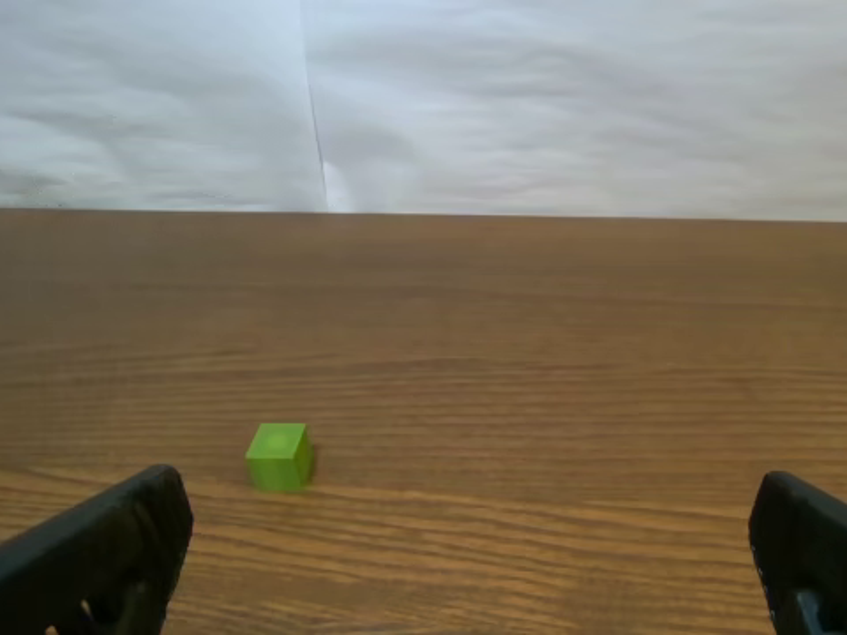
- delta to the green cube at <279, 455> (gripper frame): 102 millimetres to the left; 133 millimetres down; 161 millimetres forward
